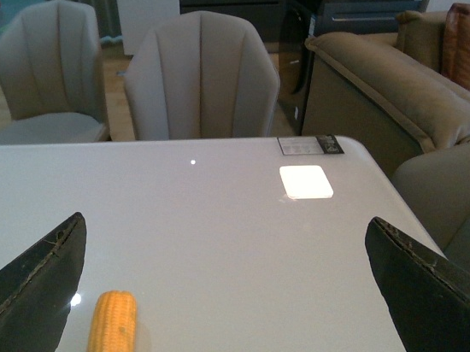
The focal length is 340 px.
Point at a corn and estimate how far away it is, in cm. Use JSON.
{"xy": [114, 315], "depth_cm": 37.8}
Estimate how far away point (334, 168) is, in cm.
72.6
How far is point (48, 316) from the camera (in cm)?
7.9
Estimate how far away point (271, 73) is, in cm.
102.8
